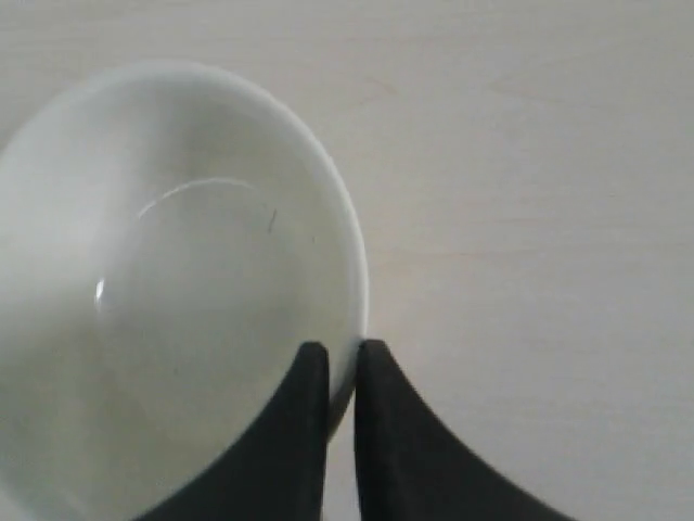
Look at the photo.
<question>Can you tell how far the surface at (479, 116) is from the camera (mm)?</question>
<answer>175 mm</answer>
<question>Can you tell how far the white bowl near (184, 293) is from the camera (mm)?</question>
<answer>178 mm</answer>
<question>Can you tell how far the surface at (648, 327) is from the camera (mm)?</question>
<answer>147 mm</answer>
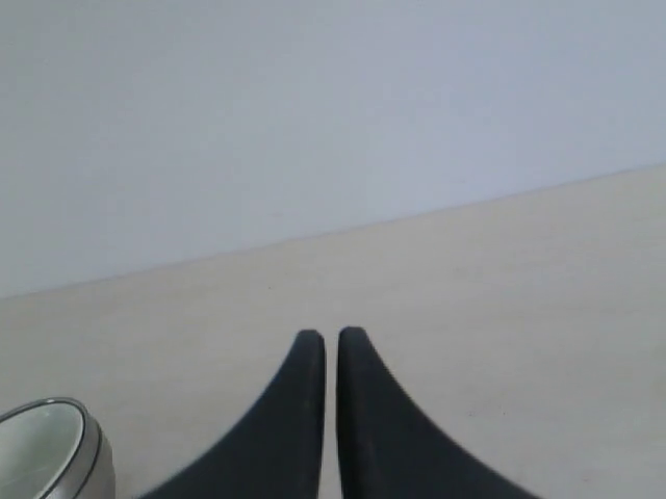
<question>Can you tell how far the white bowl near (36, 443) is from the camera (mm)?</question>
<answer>398 mm</answer>
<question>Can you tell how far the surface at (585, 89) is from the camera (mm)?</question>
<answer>601 mm</answer>
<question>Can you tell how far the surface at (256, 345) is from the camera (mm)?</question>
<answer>516 mm</answer>
